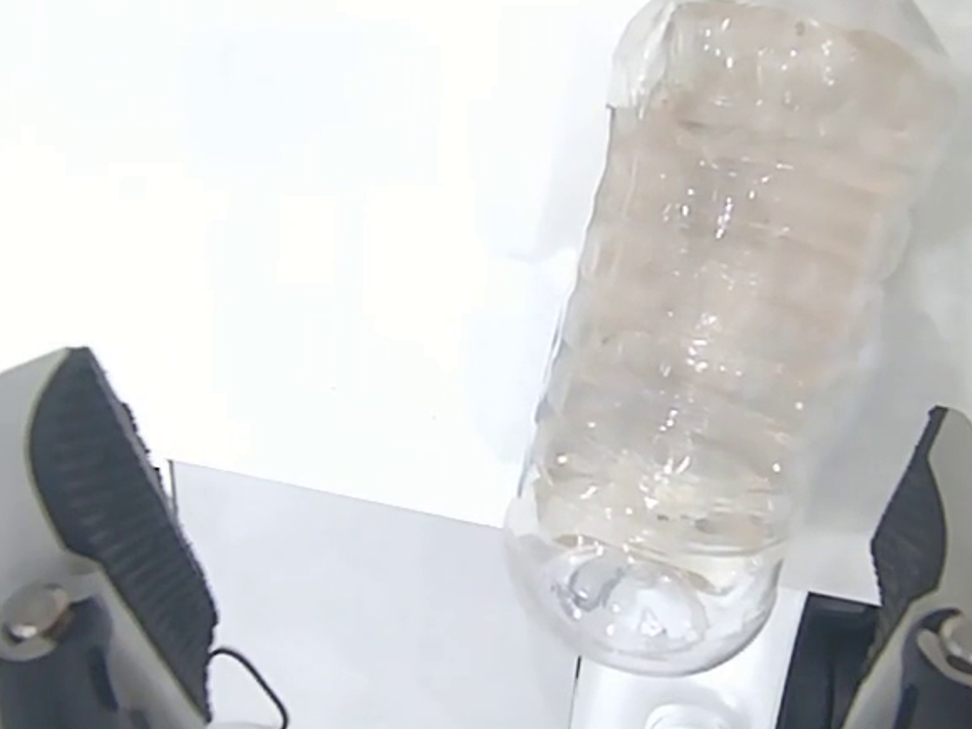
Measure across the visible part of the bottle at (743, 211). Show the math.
True size ~ 6.1 cm
Opposite edges: (605, 164), (895, 263)
Size in pixels = sqrt((895 - 605)**2 + (263 - 164)**2) = 306 px
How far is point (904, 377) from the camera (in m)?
0.21
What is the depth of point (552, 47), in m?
0.20
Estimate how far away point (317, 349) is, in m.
0.24
